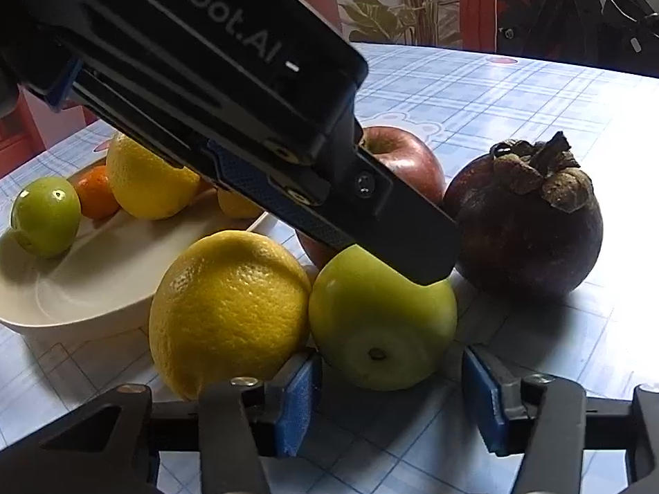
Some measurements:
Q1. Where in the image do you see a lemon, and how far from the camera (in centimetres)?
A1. [228, 310], 15.3 centimetres

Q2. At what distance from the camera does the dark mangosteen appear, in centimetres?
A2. 17.5

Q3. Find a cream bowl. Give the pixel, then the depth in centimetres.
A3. [68, 289], 24.5 centimetres

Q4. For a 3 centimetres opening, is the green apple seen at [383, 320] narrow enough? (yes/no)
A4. No.

